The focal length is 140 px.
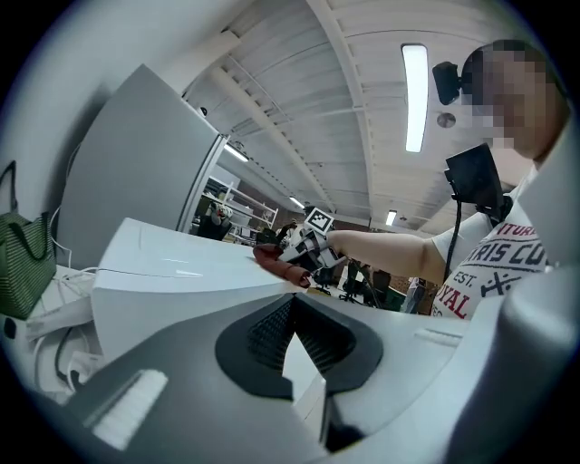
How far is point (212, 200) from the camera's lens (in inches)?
111.44

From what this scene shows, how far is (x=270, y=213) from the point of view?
170.35 inches

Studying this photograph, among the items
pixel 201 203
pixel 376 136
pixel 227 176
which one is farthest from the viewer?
pixel 227 176

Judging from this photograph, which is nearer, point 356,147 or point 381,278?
point 356,147

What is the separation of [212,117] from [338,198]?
4043 mm

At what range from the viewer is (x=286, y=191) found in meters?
4.53

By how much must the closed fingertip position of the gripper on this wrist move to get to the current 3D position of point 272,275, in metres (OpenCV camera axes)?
(-0.049, 0.050, 0.189)

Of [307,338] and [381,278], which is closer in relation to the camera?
[307,338]

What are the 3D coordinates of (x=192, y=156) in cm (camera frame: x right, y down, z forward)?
(-44.8, -33.6, 50.3)

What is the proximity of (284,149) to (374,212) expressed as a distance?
133.45 inches

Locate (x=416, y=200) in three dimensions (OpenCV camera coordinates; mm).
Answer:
(3070, -706, 2614)

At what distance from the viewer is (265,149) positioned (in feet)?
9.63

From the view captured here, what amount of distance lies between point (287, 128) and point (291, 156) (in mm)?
626

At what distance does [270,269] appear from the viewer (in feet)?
1.05

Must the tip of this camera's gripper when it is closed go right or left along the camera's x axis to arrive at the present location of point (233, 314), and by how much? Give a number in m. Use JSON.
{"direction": "left", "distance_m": 0.043}

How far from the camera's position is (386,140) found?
159.0 cm

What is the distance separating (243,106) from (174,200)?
214.0 cm

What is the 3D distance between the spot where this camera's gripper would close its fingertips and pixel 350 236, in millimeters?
283

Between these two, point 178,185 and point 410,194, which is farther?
point 410,194

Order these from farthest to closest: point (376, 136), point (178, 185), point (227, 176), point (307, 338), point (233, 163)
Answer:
point (227, 176), point (233, 163), point (376, 136), point (178, 185), point (307, 338)

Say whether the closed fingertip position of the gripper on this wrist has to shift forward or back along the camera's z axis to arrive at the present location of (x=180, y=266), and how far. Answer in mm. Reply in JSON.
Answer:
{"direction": "forward", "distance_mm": 51}

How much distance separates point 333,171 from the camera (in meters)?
3.02

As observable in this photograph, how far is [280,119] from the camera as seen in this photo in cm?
193.3

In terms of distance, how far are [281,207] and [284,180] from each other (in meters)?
0.90

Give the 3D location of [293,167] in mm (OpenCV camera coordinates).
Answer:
(66, -1622, 3370)

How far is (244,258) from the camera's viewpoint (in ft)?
1.14

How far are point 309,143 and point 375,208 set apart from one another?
114.67 inches
